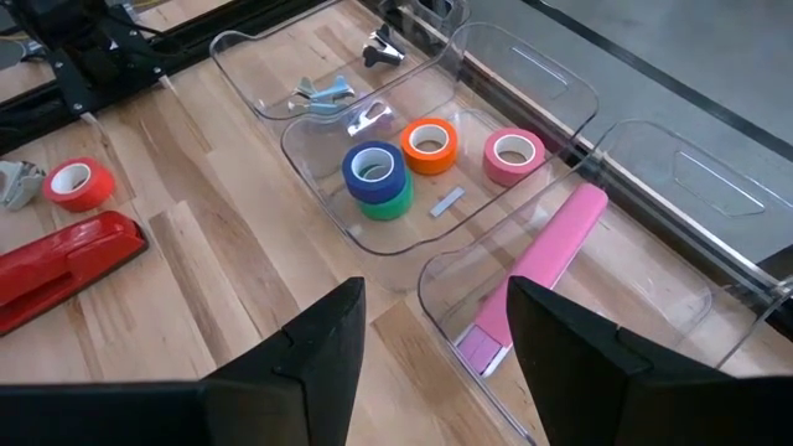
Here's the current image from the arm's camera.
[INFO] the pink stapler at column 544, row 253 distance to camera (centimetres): 31.4
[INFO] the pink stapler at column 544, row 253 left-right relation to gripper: right
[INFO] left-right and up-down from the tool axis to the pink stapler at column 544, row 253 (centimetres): right 10.0; down 7.6
